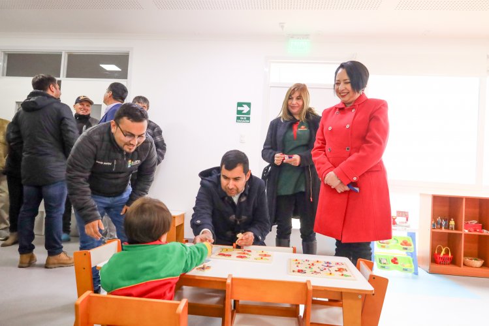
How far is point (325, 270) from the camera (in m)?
1.331
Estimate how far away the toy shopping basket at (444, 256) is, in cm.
339.3
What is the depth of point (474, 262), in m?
3.360
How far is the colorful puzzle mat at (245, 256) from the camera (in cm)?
151.7
